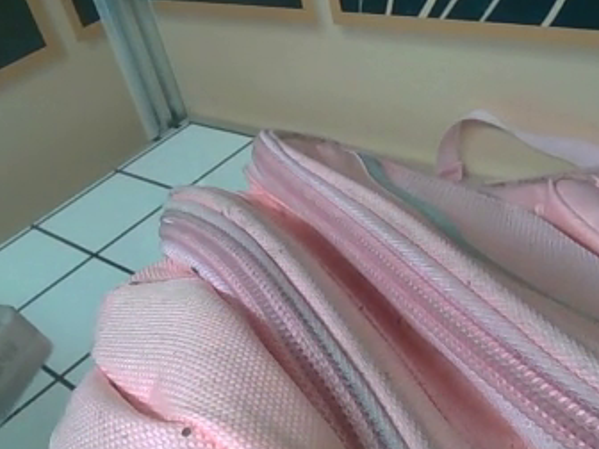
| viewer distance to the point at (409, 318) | 12.7cm |
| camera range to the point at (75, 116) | 75.6cm |
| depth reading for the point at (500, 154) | 54.7cm |
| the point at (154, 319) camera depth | 10.0cm |
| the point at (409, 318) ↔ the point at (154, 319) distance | 4.9cm |
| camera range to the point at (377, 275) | 13.0cm |
